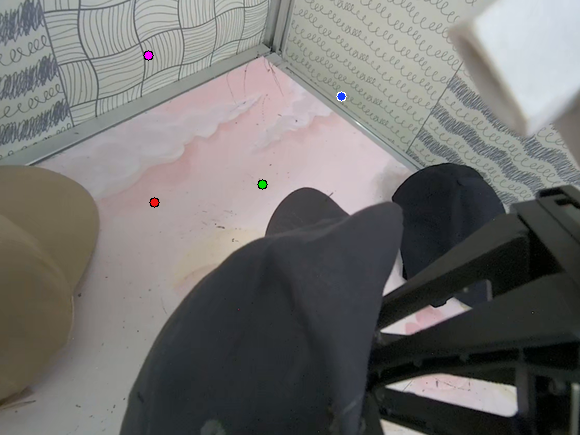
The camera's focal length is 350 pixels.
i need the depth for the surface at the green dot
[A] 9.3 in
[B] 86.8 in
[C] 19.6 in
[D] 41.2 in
[C] 19.6 in
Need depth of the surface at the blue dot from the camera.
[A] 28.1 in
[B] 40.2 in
[A] 28.1 in
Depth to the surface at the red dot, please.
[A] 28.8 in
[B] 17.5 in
[B] 17.5 in
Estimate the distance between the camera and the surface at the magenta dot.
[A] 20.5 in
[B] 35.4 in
[A] 20.5 in
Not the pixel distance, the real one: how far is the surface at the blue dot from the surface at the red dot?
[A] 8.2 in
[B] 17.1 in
[B] 17.1 in
